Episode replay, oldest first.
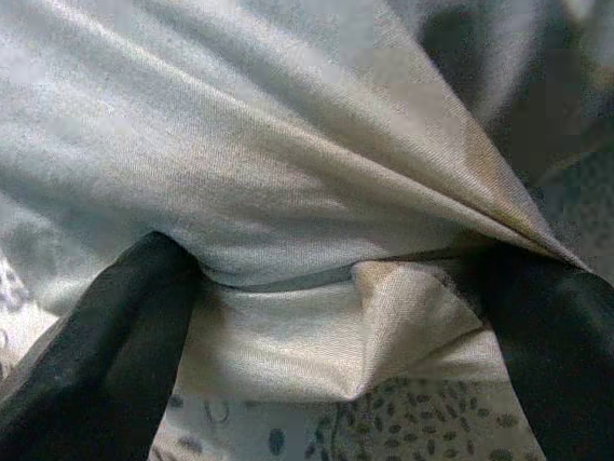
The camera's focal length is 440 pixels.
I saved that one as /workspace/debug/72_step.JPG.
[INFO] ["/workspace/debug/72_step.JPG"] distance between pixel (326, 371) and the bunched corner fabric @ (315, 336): 0.8 cm
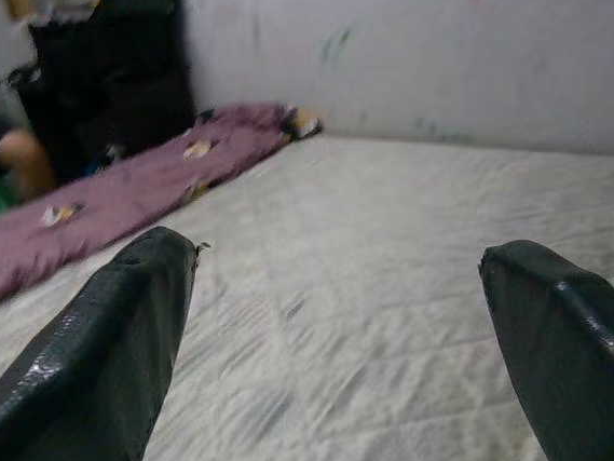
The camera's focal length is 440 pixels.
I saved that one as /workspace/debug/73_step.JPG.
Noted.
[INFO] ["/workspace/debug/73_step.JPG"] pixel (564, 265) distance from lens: 8.1 cm
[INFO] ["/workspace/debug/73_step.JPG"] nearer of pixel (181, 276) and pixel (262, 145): pixel (181, 276)
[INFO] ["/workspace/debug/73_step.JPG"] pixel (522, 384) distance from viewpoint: 8.7 cm
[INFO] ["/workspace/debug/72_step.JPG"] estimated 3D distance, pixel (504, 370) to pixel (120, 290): 7.9 cm
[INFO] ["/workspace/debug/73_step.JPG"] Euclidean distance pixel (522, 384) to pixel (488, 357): 50.9 cm
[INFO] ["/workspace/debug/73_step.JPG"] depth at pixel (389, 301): 66.3 cm
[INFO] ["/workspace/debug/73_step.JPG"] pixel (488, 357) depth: 54.5 cm
